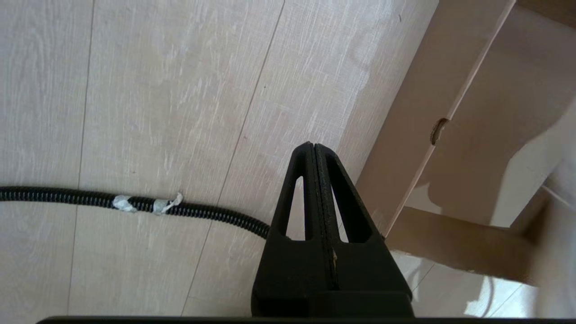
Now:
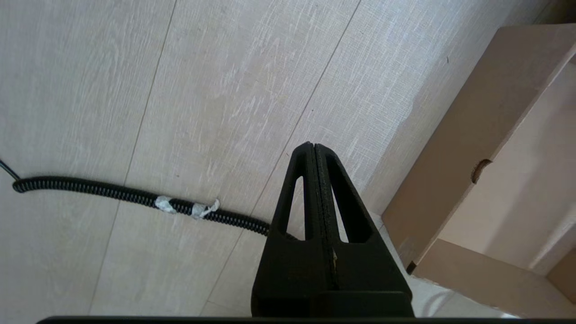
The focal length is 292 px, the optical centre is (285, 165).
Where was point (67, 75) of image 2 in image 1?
out of view
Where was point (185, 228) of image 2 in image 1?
[151, 226]
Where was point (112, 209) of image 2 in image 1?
[70, 215]
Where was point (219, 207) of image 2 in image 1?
[183, 200]
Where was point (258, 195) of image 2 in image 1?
[222, 184]
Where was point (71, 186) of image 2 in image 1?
[19, 196]
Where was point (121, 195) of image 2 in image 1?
[76, 199]
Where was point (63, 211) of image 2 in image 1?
[17, 223]
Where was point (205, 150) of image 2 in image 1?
[158, 142]
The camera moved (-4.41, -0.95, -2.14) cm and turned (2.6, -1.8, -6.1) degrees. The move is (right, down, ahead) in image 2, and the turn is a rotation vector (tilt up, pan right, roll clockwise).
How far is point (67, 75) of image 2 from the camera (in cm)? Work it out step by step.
In image 1: out of view, so can't triangulate
Depth by eye ≈ 42.2 cm
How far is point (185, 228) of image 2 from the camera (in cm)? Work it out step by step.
In image 1: (151, 226)
Lens distortion: small
Without the rotation = (151, 226) rotated by (-2.6, 1.8, 6.1) degrees = (154, 225)
Shift in x = 154 - 185 = -31 px
Pixels from centre = 154 - 285 = -131 px
Depth = (focal length × move right - pixels from centre × move ahead) / shift = (292 × (-4.41) - (-131) × (-2.14)) / (-31) = (-1287.72 - 280.34) / (-31) = -1568.06 / (-31) = 50.6 cm
